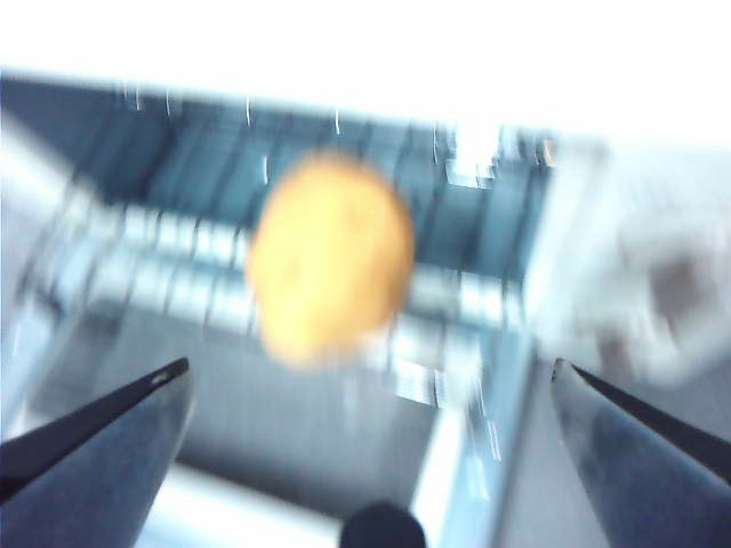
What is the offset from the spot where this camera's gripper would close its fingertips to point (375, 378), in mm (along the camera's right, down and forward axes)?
(0, 35, 164)

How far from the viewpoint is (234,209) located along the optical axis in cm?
35.0

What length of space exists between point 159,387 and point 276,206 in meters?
0.100

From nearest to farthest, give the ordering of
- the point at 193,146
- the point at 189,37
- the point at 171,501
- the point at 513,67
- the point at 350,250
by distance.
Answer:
the point at 513,67
the point at 189,37
the point at 350,250
the point at 171,501
the point at 193,146

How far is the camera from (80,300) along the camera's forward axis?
353 millimetres

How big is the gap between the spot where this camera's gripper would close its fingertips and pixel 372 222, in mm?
67

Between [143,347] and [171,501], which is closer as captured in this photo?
[171,501]

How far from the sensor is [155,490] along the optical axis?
0.367 feet

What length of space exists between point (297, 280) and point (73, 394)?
23.0 cm

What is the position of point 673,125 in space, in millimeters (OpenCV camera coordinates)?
(61, -30, 106)

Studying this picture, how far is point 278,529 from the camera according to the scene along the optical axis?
274 mm

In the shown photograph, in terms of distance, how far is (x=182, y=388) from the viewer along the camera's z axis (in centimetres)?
12.0

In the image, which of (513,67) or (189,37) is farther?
(189,37)

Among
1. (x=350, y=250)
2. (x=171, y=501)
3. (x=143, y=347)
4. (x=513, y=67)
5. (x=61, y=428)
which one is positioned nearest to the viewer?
(x=61, y=428)

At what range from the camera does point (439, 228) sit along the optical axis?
325 mm

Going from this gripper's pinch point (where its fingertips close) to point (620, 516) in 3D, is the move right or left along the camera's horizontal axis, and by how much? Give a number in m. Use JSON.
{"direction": "right", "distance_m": 0.050}

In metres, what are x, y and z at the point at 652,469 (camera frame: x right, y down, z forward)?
(0.051, 0.036, 0.094)

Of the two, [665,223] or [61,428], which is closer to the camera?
[61,428]

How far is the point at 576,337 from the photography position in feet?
0.778

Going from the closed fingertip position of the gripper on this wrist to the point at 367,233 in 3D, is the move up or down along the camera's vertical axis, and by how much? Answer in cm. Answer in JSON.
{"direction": "up", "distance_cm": 4.0}

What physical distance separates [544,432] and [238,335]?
0.187 meters

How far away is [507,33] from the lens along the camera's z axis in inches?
4.43

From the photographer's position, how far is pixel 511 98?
0.113 meters

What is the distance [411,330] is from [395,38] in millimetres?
207

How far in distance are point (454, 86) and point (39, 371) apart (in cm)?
33.8

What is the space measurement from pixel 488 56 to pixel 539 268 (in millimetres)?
98

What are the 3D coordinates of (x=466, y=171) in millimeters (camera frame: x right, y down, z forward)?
(60, -66, 337)
